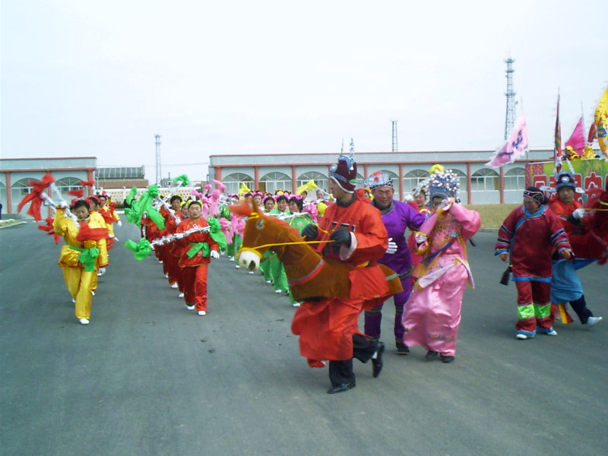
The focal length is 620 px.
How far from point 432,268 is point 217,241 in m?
3.99

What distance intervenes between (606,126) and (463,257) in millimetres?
3898

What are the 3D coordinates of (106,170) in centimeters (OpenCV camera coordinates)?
(-2068, -602, 6544)

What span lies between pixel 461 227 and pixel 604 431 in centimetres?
265

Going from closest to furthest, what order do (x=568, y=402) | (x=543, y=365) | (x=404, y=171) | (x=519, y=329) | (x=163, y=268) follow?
(x=568, y=402) < (x=543, y=365) < (x=519, y=329) < (x=163, y=268) < (x=404, y=171)

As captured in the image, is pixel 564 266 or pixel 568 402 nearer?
pixel 568 402

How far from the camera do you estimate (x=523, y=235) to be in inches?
289

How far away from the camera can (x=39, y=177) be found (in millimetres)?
55062

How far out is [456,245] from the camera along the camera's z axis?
21.3ft

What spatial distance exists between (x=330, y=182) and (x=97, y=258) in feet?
17.5

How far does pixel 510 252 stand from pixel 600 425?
11.6 ft

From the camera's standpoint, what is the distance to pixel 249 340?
729 centimetres

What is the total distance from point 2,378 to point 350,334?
337cm

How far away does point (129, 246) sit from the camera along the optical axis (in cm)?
933

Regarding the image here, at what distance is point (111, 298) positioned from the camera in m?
11.0

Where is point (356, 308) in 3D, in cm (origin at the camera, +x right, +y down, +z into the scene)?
(45, 69, 537)

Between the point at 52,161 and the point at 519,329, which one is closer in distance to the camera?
the point at 519,329

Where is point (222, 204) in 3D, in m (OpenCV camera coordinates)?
(-1.67, -0.49, 12.75)

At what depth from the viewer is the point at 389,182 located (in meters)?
6.67

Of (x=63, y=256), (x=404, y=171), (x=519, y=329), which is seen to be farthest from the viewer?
(x=404, y=171)

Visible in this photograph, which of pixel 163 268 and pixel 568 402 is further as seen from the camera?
pixel 163 268

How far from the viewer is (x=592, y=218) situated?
24.6 feet

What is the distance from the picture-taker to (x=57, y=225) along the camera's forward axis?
8.73m
